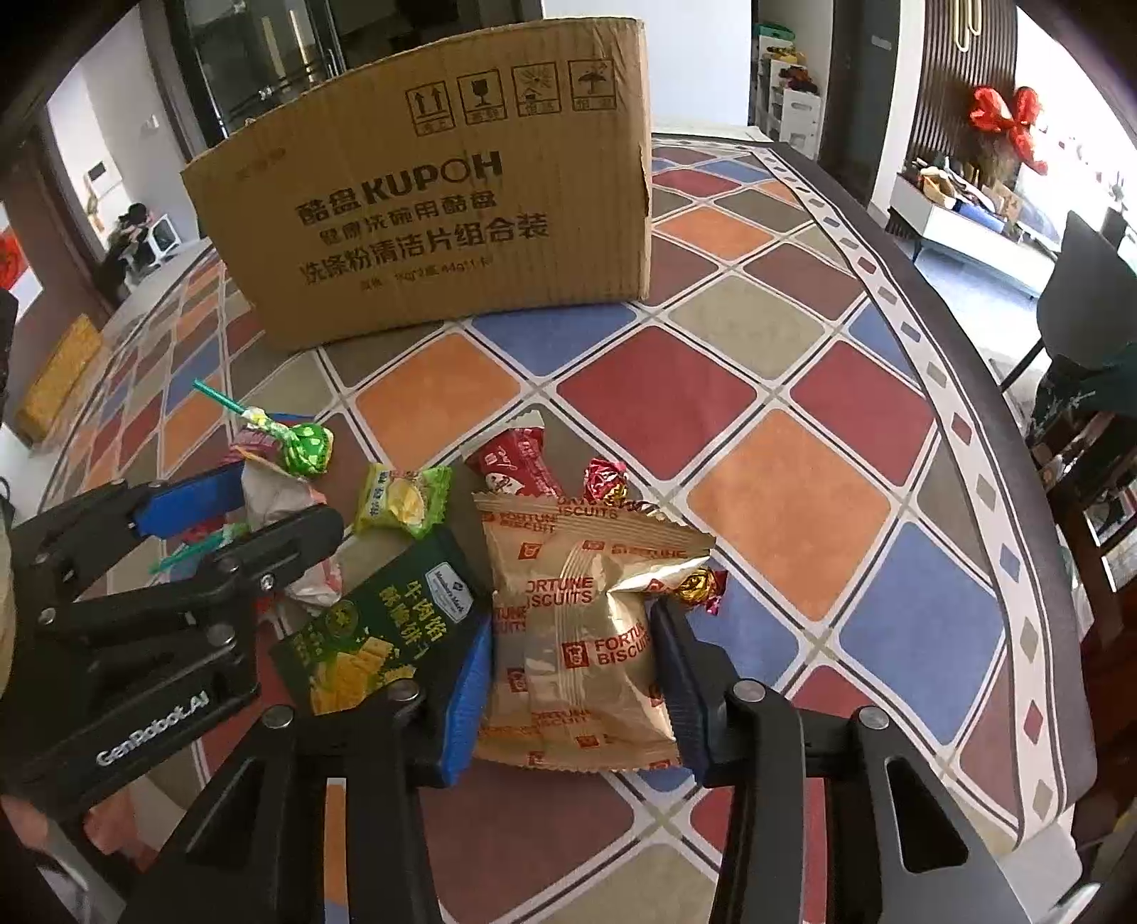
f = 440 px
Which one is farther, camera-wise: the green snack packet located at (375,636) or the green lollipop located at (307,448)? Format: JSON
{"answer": "green lollipop"}
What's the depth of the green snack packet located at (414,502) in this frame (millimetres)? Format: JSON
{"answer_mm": 153}
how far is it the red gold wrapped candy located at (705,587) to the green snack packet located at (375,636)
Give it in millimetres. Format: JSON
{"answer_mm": 106}
